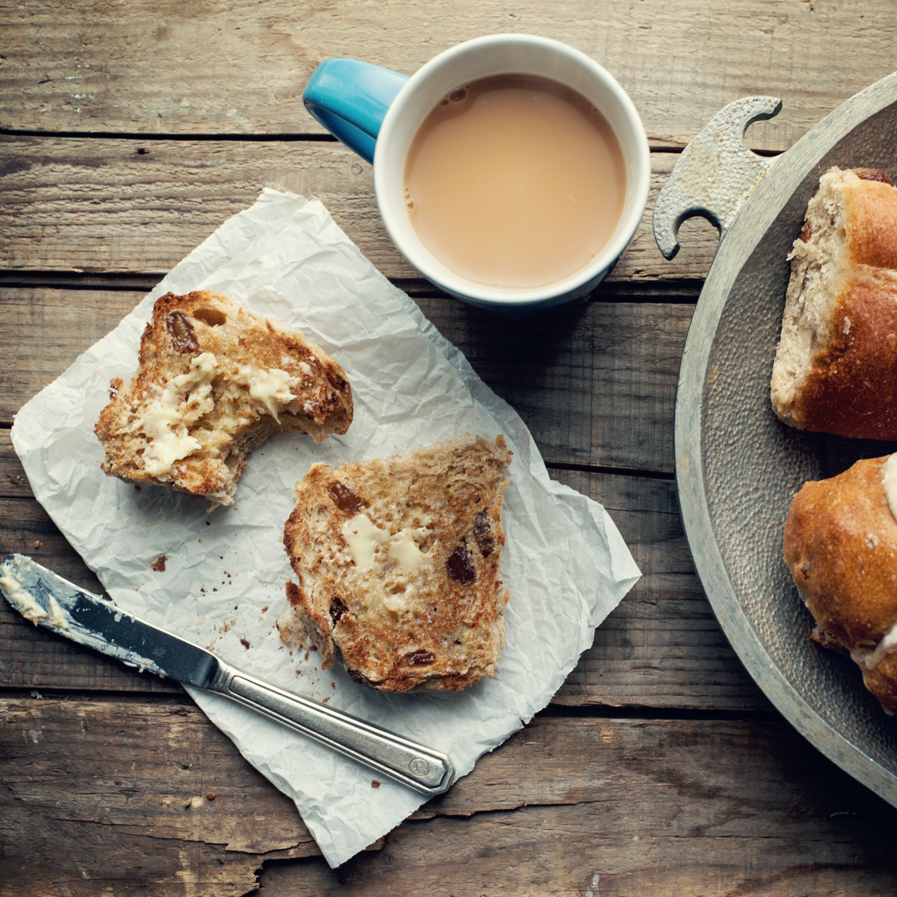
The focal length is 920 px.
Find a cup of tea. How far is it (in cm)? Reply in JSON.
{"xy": [498, 166], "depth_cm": 29.9}
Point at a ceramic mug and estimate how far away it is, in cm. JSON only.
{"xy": [406, 104], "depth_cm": 28.0}
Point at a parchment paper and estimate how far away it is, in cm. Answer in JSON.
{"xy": [250, 530], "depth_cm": 34.5}
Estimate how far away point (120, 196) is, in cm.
35.4
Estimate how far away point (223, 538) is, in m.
0.344
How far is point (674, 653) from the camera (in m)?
0.349
